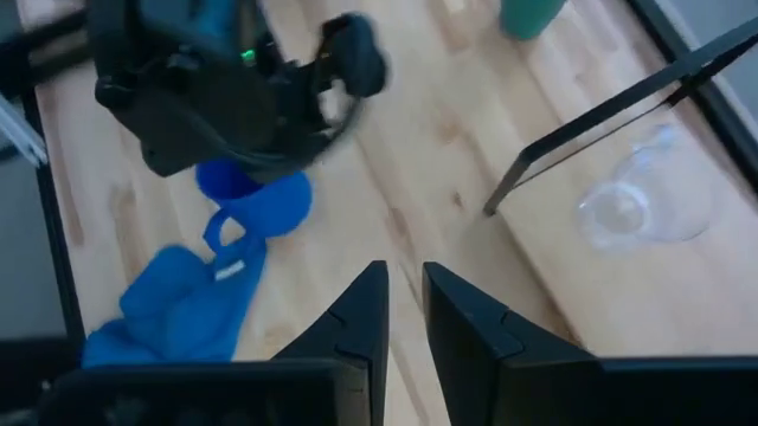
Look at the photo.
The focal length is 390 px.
Prompt: To make the dark green cup's bounding box enclose the blue mug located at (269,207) as well, do you extend it on the right or left side?
Response: left

Prompt: If a sideways scanning beam hits the dark green cup after the blue mug, is it travelling toward the left or right?
Response: right

Prompt: For a loop over y counting up from 0 in top-left-origin pixel coordinates, which is reached first, the dark green cup or the blue mug?
Response: the dark green cup

Prompt: In a Cartesian frame with y pointing up over the image, would subtracting the y of the dark green cup from the y of the blue mug give a negative or positive number?
Response: negative

